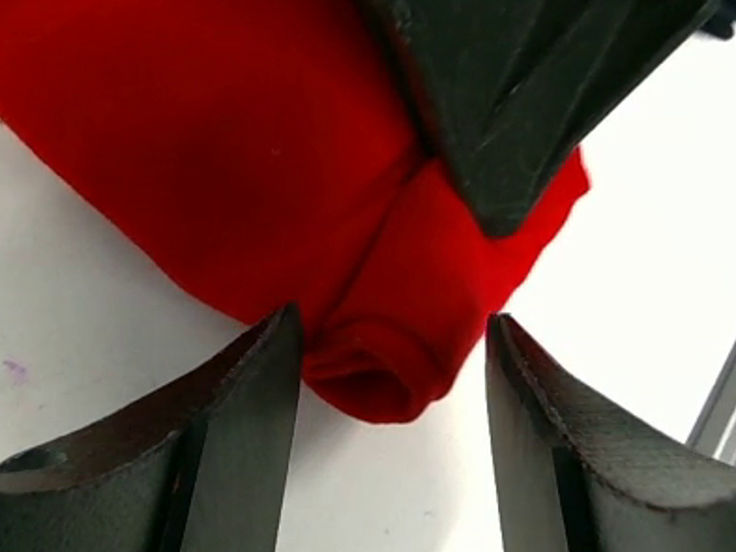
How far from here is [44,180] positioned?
0.146 metres

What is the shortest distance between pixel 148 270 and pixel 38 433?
1.48 inches

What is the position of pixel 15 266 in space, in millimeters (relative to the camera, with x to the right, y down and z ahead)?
(-67, -2, 144)

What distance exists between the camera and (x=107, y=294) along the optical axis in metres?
0.153

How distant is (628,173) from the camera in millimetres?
241

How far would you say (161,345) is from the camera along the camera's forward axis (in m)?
0.159

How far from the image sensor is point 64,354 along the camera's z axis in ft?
0.488

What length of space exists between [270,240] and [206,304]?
0.064ft

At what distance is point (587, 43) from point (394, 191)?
5.7 cm

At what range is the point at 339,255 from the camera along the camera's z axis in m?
0.167

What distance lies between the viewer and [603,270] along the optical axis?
0.235 metres

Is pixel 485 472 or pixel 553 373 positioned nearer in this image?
pixel 553 373

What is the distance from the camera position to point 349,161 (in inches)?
6.69

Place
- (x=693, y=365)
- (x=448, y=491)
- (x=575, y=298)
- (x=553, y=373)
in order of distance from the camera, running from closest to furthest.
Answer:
(x=553, y=373), (x=448, y=491), (x=575, y=298), (x=693, y=365)

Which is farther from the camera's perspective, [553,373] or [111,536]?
[553,373]

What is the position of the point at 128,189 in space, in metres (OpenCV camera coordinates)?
(-0.048, -0.017, 0.150)

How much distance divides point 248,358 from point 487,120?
0.070m

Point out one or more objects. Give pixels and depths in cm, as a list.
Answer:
- red sock (178,87): 15.3 cm
